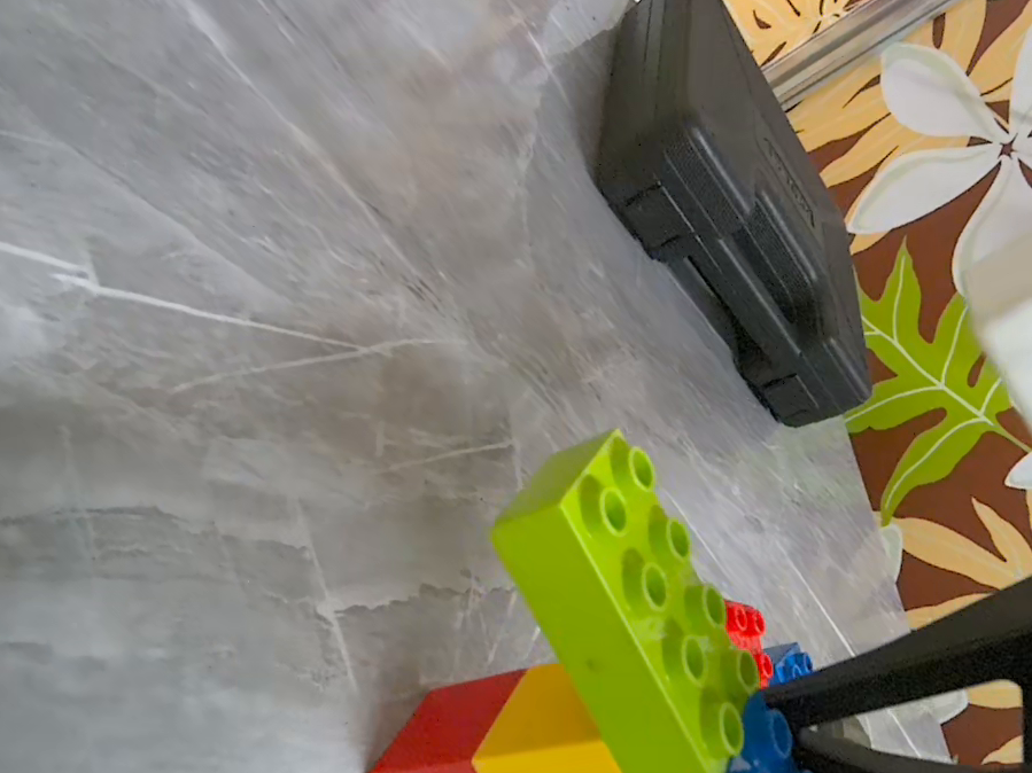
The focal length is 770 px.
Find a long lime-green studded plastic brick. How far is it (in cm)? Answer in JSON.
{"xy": [595, 551], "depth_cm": 14.1}
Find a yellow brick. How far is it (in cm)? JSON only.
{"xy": [549, 771], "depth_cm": 16.7}
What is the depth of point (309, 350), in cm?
22.7
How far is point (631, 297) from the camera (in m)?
0.41
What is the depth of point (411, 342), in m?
0.26
